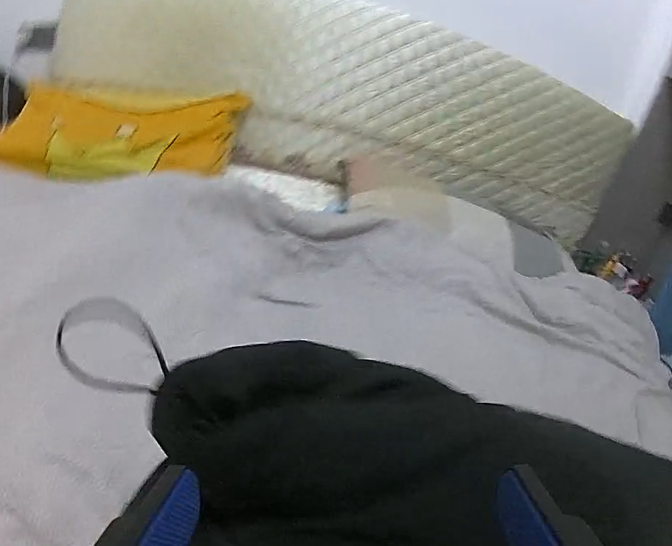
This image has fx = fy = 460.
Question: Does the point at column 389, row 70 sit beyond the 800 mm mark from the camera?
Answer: Yes.

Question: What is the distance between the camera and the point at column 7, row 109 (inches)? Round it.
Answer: 38 in.

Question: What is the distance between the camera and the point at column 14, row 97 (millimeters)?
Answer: 994 mm.

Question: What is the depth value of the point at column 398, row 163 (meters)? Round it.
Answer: 1.24 m.

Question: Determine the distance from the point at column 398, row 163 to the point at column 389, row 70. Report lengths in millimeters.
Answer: 265 mm.

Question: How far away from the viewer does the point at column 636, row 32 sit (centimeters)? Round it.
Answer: 112 cm.

